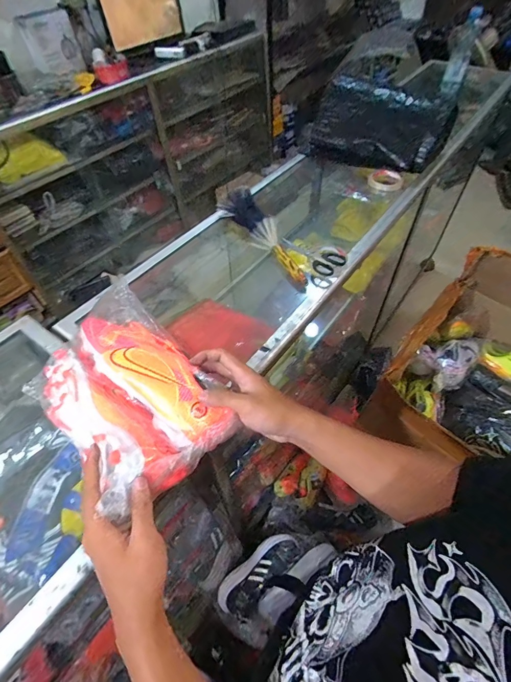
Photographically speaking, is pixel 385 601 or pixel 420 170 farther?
pixel 420 170

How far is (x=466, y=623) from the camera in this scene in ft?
0.77

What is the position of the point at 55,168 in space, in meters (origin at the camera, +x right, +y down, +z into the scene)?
(-0.893, -0.769, 1.591)

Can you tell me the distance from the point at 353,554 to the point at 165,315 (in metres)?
1.80

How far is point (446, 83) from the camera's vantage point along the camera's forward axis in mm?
1600

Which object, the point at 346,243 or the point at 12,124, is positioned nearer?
the point at 346,243

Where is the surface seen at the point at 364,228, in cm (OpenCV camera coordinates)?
(38.6, -40.1, 126.5)

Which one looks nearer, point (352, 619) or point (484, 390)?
point (352, 619)

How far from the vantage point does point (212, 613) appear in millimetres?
1032

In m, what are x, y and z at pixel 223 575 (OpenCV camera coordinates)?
(-0.098, 0.716, 1.087)

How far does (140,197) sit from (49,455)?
5.922 ft

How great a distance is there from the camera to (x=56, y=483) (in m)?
0.54

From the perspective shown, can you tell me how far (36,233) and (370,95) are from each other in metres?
1.52

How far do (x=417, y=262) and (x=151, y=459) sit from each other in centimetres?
234.9

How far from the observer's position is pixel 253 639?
97.4cm

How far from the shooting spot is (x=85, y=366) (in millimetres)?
471

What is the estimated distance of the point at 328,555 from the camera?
3.416 ft

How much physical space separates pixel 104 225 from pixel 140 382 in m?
1.71

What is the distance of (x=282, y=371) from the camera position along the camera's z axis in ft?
2.49

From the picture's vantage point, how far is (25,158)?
4.926ft

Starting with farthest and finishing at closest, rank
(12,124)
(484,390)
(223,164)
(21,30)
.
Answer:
(223,164) → (21,30) → (12,124) → (484,390)

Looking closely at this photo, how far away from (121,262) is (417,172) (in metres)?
1.58

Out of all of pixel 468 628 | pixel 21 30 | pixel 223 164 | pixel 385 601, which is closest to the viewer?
pixel 468 628
